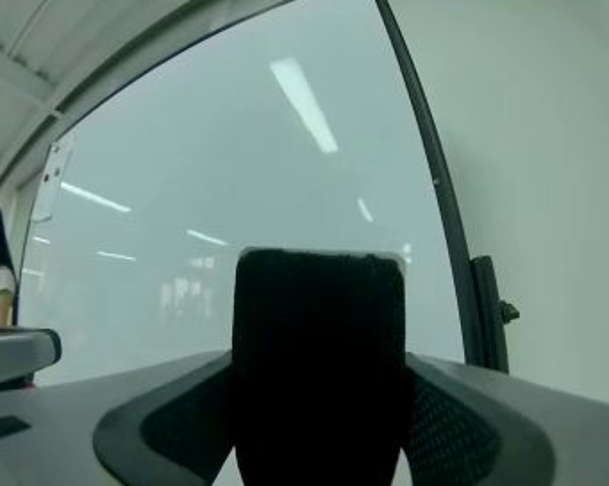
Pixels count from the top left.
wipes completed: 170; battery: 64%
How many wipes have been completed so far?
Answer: 170 wipes
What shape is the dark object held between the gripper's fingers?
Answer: It looks like a rectangular block.
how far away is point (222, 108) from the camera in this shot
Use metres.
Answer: 0.430 meters
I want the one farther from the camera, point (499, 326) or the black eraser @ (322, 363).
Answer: Point (499, 326)
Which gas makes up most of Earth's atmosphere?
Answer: Nitrogen
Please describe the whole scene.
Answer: A gripper holds a dark block in front of a large, shiny white board with a dark edge on its right side. Bright ceiling lights reflect in the board's surface. A pale wall is on the right, and part of a white ceiling shows at the upper left.
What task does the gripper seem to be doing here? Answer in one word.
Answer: Erasing
